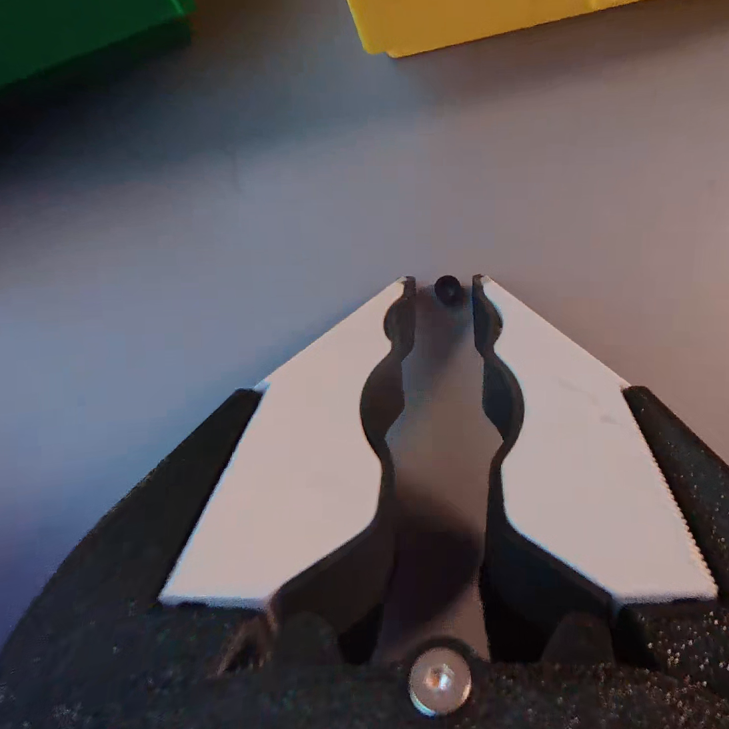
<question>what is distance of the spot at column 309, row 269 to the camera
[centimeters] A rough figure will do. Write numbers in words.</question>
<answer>Sixteen centimetres.</answer>
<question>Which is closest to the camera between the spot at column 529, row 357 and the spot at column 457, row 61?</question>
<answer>The spot at column 529, row 357.</answer>
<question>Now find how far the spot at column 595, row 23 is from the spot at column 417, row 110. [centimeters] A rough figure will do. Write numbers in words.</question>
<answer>Six centimetres.</answer>
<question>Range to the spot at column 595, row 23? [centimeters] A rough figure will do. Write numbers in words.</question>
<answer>Sixteen centimetres.</answer>
